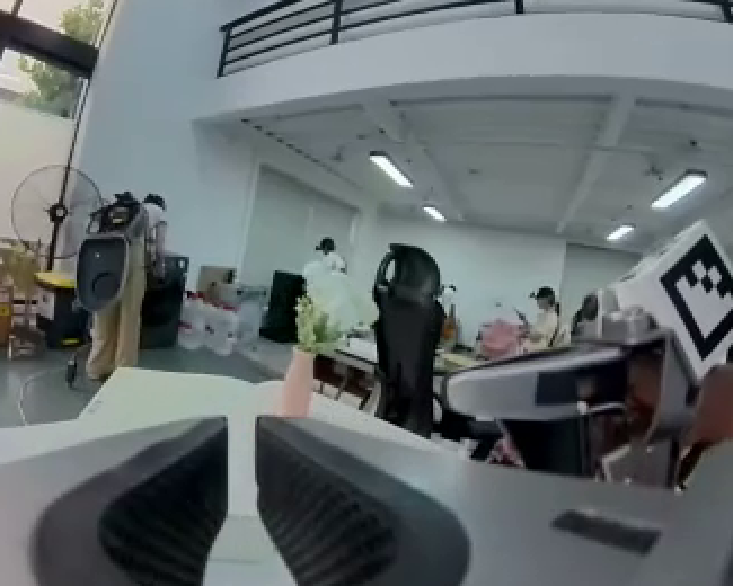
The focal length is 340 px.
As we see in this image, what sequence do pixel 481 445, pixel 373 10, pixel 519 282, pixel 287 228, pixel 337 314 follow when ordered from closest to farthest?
pixel 337 314 < pixel 481 445 < pixel 373 10 < pixel 287 228 < pixel 519 282

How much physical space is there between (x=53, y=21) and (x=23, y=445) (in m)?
3.756

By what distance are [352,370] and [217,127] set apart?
306.2 centimetres

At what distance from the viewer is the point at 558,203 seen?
5058 millimetres

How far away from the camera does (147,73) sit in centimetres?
243.0

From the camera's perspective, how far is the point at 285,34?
2800 mm

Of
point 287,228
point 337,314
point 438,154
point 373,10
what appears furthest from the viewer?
point 287,228

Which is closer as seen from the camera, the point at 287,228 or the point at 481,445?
the point at 481,445

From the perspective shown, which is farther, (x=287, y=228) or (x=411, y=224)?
(x=411, y=224)

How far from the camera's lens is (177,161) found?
3.007m

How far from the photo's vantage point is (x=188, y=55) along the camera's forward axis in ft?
9.078

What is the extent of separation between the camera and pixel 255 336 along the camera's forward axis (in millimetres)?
4199

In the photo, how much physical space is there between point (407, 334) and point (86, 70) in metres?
3.568

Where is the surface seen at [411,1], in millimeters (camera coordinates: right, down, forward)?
(555, -2342, 2326)

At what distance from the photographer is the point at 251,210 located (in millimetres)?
4202

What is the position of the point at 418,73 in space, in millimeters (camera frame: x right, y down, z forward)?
(449, -1498, 2178)

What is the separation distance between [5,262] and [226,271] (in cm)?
262.7

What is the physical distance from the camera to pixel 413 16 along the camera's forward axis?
7.665ft

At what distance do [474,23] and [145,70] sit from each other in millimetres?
2966

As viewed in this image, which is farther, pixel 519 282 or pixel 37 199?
pixel 519 282

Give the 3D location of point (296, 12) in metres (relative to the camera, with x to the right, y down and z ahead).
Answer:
(-0.486, -2.748, 2.664)

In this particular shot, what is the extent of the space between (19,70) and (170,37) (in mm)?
1611

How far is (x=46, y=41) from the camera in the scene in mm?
1578
